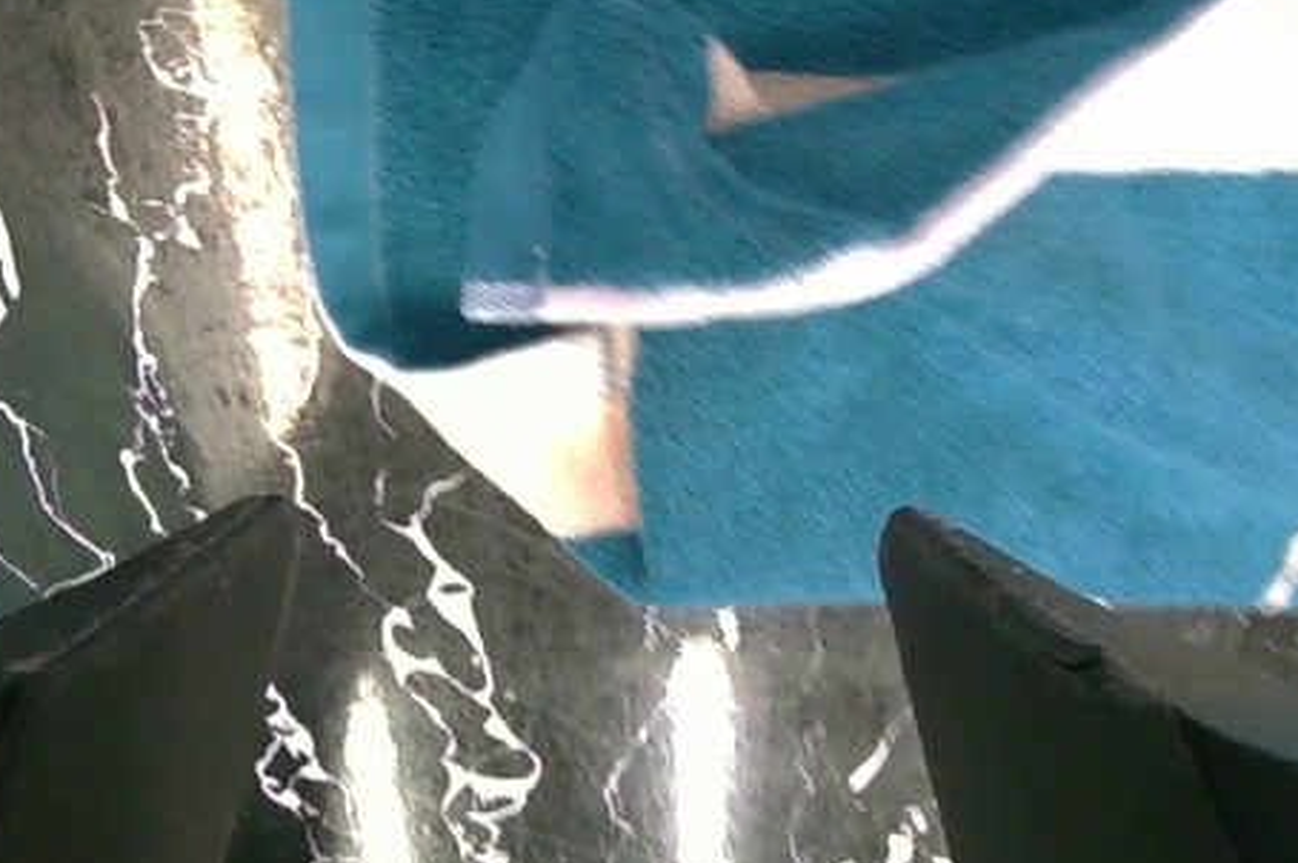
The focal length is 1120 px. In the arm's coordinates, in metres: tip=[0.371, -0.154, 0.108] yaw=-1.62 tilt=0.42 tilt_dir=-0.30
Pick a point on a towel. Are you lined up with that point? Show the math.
Towel: at (810, 155)
Going straight down, the gripper lands at: (544, 286)
Offset right in the picture ≈ 0.054 m
Offset up in the picture ≈ 0.027 m
Picture right, in the arm's axes = (cos(yaw), sin(yaw)) = (cos(-1.62), sin(-1.62)) = (-0.049, -0.999)
Picture up, in the arm's axes = (-sin(yaw), cos(yaw)) = (0.999, -0.049)
Move = offset right × picture right + offset up × picture up = 0.054 × (-0.049, -0.999) + 0.027 × (0.999, -0.049) = (0.024, -0.055) m
New position = tip + move = (0.371, -0.154) + (0.024, -0.055) = (0.395, -0.209) m
Distance to move = √(0.024² + (-0.055)²) = 0.060 m
Lined up (within 0.02 m)? 0.060 ≥ 0.02, so no
